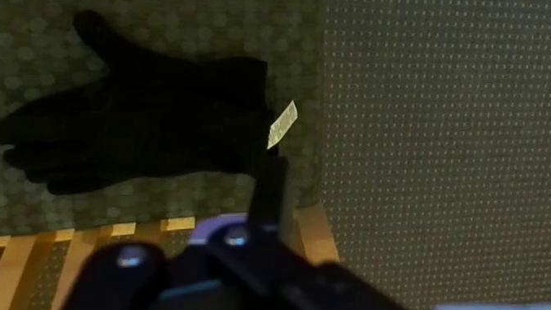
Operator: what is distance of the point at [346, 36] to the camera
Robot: 1310 mm
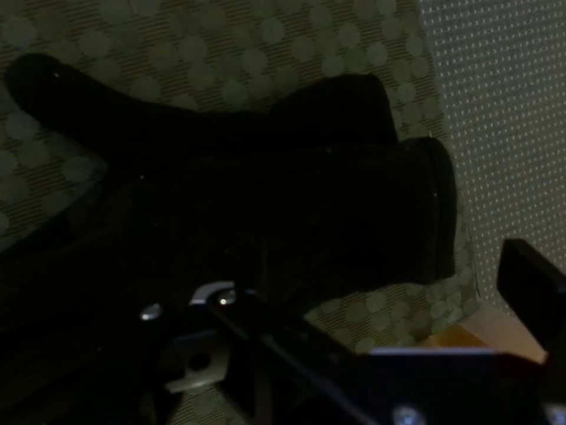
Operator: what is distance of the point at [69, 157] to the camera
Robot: 224 mm
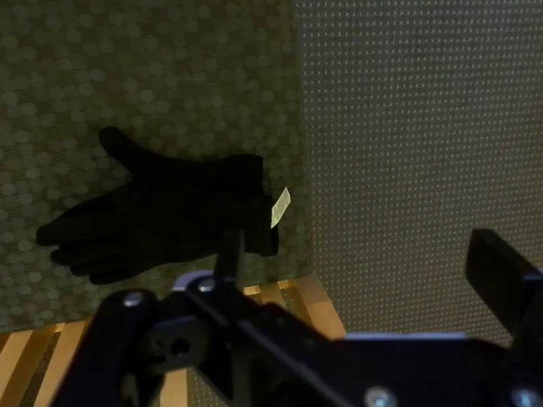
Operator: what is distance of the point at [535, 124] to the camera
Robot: 1346 mm
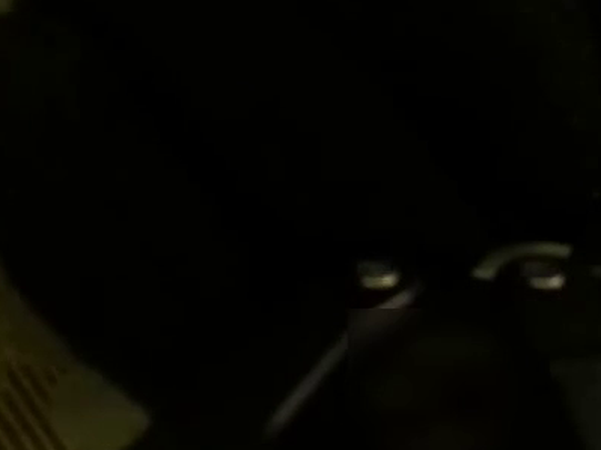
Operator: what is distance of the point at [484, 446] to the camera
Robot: 119 mm
